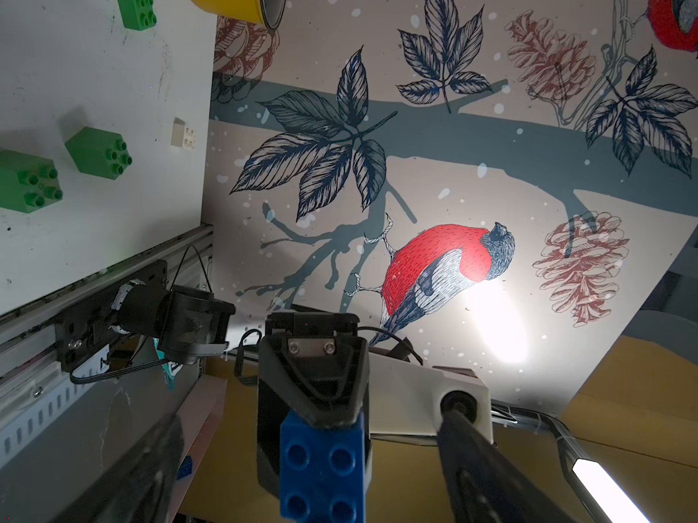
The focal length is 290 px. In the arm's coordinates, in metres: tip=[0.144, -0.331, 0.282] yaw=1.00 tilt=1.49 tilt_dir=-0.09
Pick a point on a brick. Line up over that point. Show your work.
Brick: pixel (322, 466)
Spot straight below the gripper: left of the picture
Error right in the picture ≈ -0.020 m (measured in the arm's xy plane; from this camera angle, the point appears right of the landing spot)
Error up in the picture ≈ -0.012 m
Picture right, in the arm's axes = (cos(yaw), sin(yaw)) = (cos(1.00), sin(1.00)) = (0.540, 0.841)
Picture up, in the arm's axes = (-sin(yaw), cos(yaw)) = (-0.841, 0.540)
Move = error right * picture right + error up * picture up = -0.020 * (0.540, 0.841) + (-0.012) * (-0.841, 0.540) = (-0.001, -0.023) m
Goal = tip + move = (0.144, -0.331) + (-0.001, -0.023) = (0.143, -0.354) m
Length of the move = sqrt((-0.001)^2 + (-0.023)^2) = 0.023 m
Lined up already (within 0.02 m)? 0.023 >= 0.02, so no
